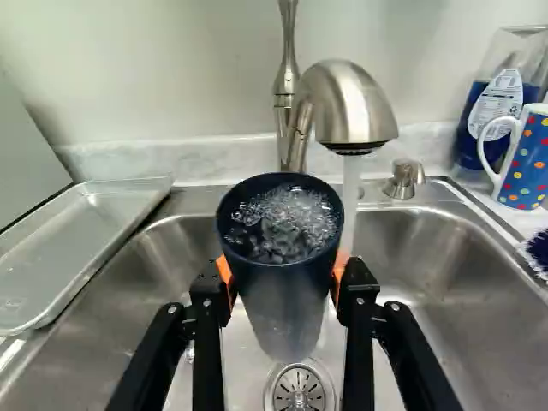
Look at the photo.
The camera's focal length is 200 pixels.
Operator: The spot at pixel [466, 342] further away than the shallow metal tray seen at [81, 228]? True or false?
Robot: False
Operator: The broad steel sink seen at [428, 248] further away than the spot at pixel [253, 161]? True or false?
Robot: False
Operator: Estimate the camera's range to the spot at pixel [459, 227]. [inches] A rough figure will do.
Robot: About 12 inches.
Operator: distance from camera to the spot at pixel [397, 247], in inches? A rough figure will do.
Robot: Close to 15 inches.
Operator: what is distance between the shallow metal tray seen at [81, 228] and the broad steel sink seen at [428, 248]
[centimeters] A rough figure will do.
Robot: The distance is about 62 centimeters.
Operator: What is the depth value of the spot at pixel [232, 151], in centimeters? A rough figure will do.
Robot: Estimated at 43 centimeters.
